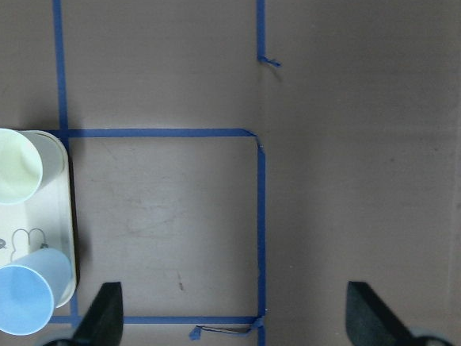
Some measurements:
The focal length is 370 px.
[request] What's the planar correction from the current tool axis to the cup at x=21, y=294 (cm)? A rough figure will do. Digits only. Count right and down as positive.
[reply] (-24, 14)
[request] What's the distance from my viewpoint to the cup at x=21, y=294 (cm)? A rough figure will do. Digits only.
[reply] 44
